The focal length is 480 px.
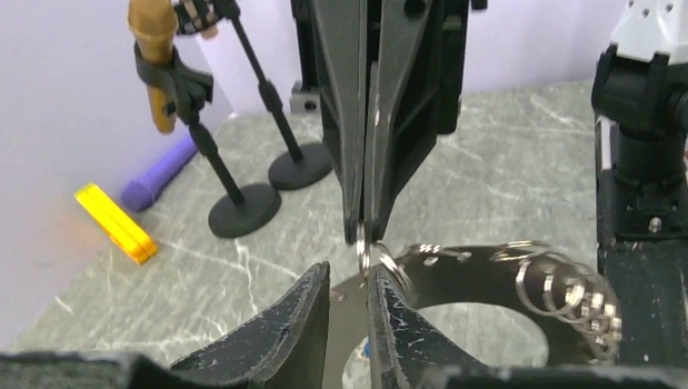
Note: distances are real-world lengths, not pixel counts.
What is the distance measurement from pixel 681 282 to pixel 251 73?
0.81 meters

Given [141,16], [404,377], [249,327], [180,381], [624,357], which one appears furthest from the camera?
[141,16]

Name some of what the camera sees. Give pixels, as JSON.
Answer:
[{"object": "keyring", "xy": [465, 275]}]

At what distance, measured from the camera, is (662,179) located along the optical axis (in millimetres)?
473

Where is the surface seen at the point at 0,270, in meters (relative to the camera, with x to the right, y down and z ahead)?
(-0.452, 0.101, 0.646)

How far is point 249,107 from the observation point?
1031mm

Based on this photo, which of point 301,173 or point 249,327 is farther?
point 301,173

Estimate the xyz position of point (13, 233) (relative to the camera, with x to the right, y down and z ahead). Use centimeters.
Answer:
(-44.4, 5.4, 66.2)

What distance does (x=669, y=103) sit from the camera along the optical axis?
40.7cm

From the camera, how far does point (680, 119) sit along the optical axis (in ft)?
1.33

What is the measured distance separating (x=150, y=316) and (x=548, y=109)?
602 mm

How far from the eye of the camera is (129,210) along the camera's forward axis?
2.672 feet

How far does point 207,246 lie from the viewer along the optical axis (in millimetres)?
680

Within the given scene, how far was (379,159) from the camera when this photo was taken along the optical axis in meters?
0.16

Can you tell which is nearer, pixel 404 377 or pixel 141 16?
pixel 404 377

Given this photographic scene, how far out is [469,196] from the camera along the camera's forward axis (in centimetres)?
58.3

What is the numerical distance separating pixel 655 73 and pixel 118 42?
0.77m

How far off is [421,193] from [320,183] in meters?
0.16
